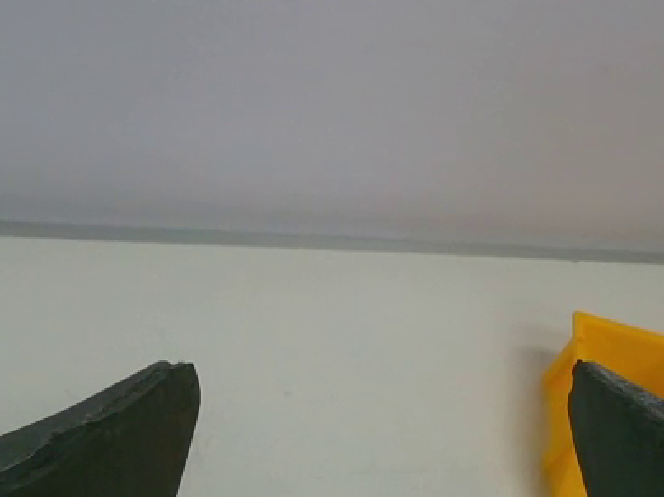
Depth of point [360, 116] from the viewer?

Roughly 618 mm.

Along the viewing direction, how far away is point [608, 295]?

Roughly 713 mm.

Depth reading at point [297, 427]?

Roughly 544 mm.

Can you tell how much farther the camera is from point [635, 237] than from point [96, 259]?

Roughly 127 mm.

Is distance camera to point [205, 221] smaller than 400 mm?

No.

